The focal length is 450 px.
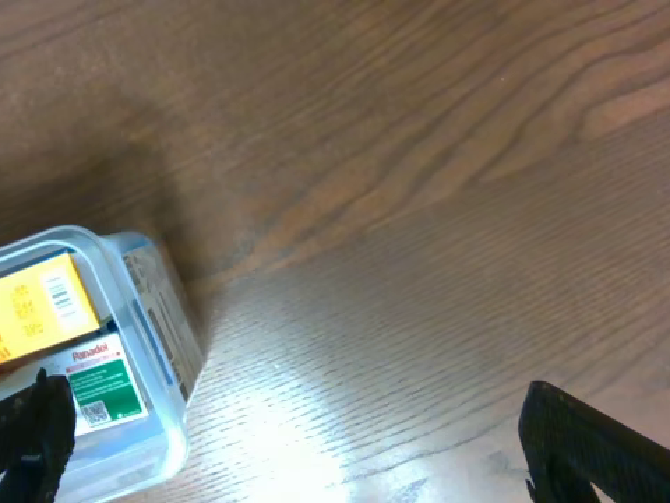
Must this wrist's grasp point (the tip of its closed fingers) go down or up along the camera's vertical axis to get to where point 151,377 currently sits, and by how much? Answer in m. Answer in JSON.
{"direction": "down", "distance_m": 0.028}

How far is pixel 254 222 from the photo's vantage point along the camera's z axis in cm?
29.4

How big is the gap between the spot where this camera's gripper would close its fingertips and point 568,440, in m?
0.05

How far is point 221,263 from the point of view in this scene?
29.6 centimetres

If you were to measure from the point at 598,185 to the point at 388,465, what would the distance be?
0.776 ft

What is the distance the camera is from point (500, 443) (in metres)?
0.33

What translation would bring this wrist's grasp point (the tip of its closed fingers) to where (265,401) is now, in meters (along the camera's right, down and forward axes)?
(-0.040, 0.070, 0.217)

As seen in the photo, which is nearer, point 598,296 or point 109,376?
point 109,376

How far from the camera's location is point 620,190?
1.016ft

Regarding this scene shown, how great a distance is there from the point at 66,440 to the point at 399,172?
0.808 feet

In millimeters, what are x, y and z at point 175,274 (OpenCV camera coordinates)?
(-106, 15, 292)

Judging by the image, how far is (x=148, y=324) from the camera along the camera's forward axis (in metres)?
0.22

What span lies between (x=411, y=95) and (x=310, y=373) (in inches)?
7.66

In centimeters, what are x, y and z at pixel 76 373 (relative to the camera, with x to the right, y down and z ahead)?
(-14.8, 7.0, 24.6)

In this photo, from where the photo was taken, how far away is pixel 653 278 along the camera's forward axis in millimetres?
320

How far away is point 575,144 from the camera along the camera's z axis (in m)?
0.30

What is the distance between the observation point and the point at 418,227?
0.30 metres

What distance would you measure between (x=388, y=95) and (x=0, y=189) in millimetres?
261

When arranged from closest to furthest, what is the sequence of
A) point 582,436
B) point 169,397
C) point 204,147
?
point 582,436, point 169,397, point 204,147

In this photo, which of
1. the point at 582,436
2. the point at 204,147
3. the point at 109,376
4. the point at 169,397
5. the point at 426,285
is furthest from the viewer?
the point at 426,285

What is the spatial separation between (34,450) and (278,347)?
0.23m

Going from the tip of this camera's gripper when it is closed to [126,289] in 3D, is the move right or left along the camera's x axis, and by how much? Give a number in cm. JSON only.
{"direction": "left", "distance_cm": 9.7}

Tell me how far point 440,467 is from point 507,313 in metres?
0.12

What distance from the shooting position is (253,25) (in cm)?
27.7

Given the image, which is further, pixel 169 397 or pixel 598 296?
pixel 598 296

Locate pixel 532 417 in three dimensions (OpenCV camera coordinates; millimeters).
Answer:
(40, 34, 95)
